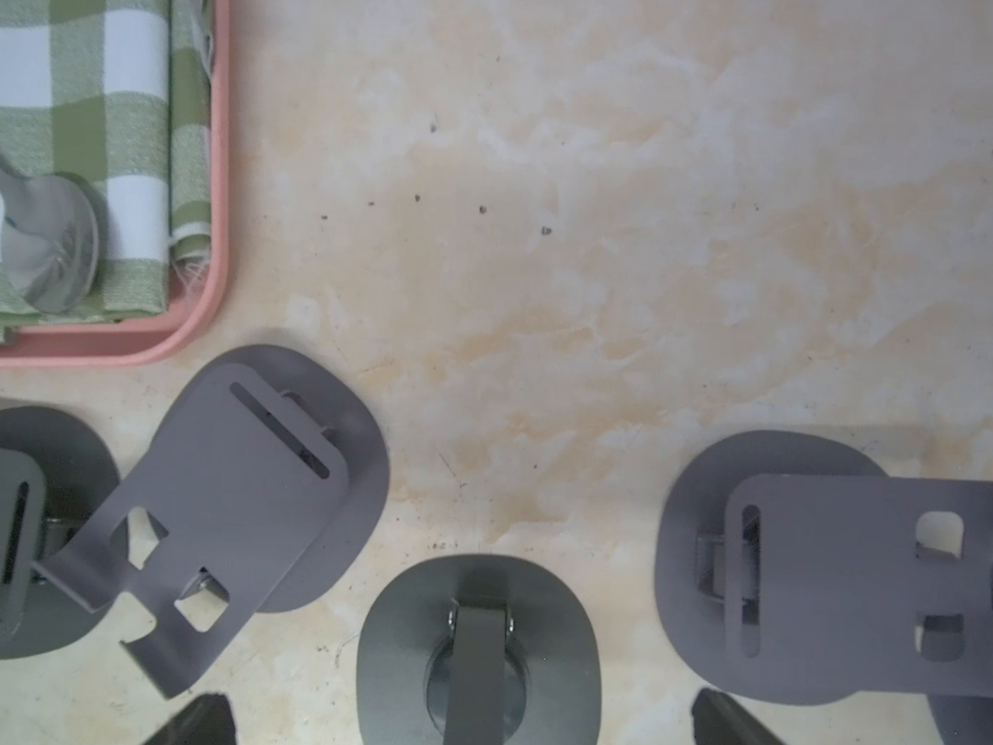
How far are you from the raised phone stand at (546, 642)? Measure from the fingertips. Use centimetres. Answer in a sentence.
Answer:
The gap between the jaw tips and the raised phone stand at (546, 642) is about 7.2 cm.
